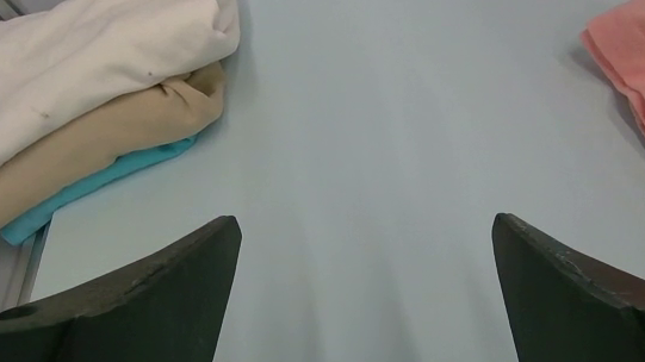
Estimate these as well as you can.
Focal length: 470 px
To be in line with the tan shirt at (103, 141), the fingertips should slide 19 centimetres to the left.
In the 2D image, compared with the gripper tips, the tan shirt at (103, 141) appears higher.
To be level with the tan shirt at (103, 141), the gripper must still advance 15 centimetres.
